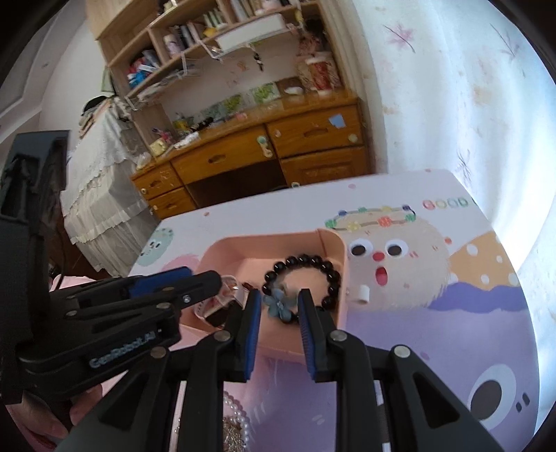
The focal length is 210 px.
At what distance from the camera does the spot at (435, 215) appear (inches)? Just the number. 9.3
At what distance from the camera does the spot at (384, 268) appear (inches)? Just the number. 8.5
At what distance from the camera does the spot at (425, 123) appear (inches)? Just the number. 11.4
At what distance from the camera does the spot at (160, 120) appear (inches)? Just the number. 43.6
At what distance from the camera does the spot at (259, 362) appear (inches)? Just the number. 7.4
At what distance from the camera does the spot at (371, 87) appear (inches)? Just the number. 15.2
